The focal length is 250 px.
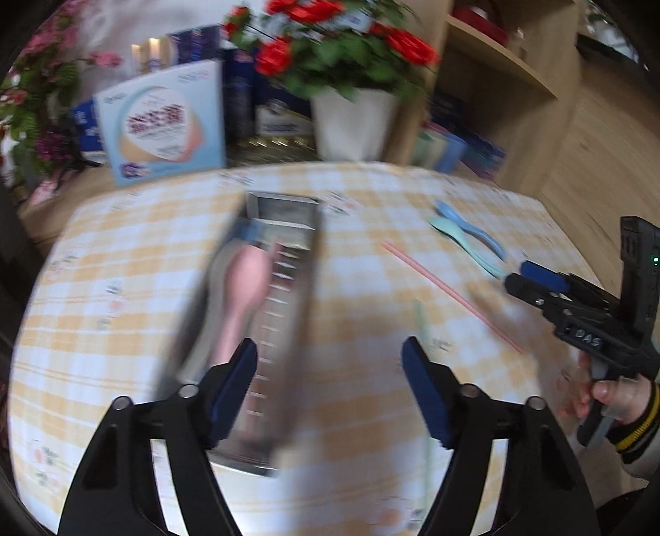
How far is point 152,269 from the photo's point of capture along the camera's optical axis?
251 mm

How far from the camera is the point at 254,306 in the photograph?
0.780 ft

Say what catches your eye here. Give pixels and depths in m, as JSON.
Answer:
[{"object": "grey metal utensil tray", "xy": [300, 288], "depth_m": 0.262}]

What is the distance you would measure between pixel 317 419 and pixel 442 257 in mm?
262

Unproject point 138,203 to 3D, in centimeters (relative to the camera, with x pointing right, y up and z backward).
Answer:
(-32.1, 12.0, -33.0)

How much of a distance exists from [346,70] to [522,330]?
454 millimetres

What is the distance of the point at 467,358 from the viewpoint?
227 mm

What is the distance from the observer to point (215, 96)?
13.85 inches

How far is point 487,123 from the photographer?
1.988ft

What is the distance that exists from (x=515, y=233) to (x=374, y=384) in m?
0.442

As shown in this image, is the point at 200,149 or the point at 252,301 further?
the point at 200,149

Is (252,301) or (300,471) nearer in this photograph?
(300,471)

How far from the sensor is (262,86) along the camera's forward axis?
0.494 m

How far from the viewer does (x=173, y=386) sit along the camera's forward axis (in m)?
0.155

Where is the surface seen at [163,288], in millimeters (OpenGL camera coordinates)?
(-181, -16, -236)

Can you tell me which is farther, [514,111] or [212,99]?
[514,111]

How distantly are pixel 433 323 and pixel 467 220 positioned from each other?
0.845ft

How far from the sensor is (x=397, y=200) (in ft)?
1.335
